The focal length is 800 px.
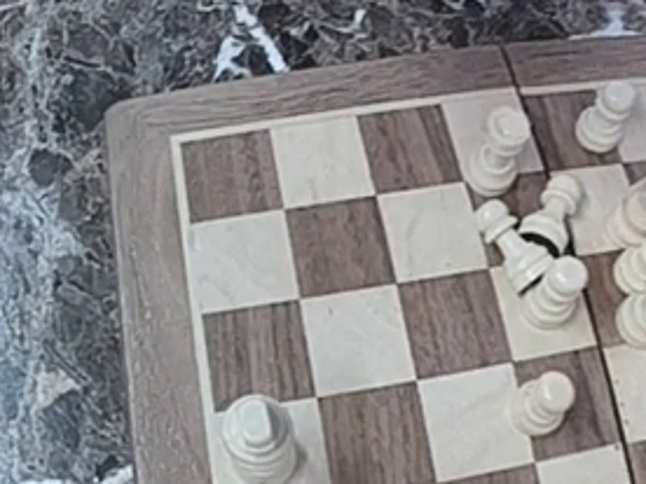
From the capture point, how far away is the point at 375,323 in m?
0.238

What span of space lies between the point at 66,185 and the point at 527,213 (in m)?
0.163

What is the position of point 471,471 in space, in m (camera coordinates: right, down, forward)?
(0.043, 0.065, 0.220)

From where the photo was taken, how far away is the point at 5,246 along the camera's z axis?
0.894 ft

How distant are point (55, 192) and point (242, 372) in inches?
4.20

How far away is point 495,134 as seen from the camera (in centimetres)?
23.3

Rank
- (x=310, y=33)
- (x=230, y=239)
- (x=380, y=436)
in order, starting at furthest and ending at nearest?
(x=310, y=33)
(x=230, y=239)
(x=380, y=436)

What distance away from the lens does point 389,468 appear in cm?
22.0

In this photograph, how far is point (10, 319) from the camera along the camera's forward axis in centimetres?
26.1

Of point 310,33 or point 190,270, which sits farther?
point 310,33

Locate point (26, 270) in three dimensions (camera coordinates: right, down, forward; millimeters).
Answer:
(-104, 9, 269)

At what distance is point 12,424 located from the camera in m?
0.246

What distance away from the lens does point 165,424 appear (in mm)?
224

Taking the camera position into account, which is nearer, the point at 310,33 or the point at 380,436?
the point at 380,436

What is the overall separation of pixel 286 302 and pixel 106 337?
0.065 meters

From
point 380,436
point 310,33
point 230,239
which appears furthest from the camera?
point 310,33

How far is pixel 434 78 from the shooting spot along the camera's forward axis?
0.276 meters

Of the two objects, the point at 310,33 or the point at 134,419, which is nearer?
the point at 134,419

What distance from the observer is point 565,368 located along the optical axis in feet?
0.765

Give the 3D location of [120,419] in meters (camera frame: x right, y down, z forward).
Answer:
(-0.065, 0.057, 0.248)

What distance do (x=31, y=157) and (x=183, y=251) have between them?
0.085 m

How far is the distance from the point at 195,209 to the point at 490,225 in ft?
0.302

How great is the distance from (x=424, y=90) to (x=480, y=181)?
1.67 inches
